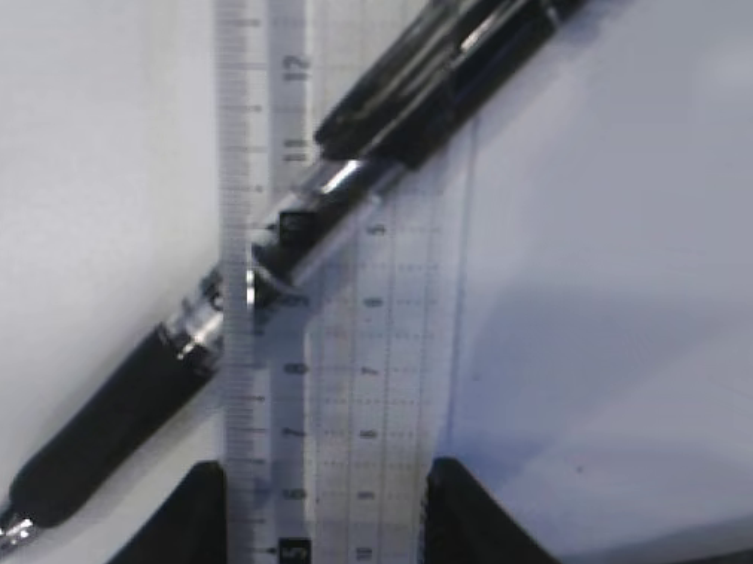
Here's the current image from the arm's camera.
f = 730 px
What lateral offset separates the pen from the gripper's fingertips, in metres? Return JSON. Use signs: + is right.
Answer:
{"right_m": 0.019}
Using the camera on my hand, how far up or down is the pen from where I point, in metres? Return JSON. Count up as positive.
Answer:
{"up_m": 0.067}
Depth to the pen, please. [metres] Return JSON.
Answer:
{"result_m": 0.097}
